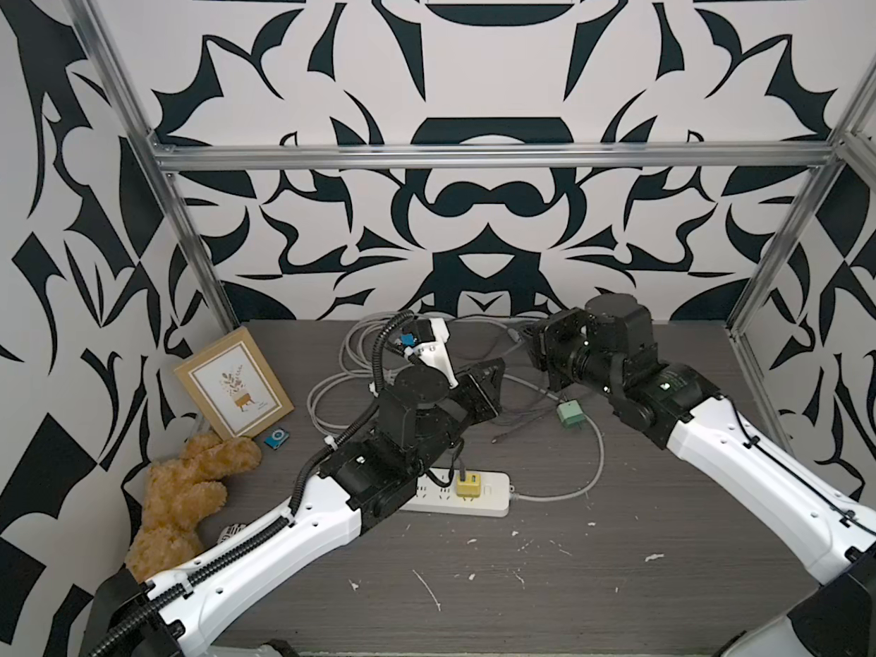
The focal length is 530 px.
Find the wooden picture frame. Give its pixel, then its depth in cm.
(230, 382), 98.5 cm
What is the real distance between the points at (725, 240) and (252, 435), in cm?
102.8
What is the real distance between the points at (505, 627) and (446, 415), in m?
0.467
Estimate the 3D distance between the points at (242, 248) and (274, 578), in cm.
82.8
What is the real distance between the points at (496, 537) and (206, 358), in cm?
59.4
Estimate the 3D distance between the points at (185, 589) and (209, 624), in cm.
3.4
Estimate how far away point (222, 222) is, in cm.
105.9
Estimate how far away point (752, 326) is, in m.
1.236
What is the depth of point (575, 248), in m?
1.115
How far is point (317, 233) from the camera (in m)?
1.082
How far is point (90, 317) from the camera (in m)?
0.813
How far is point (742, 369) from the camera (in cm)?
118.7
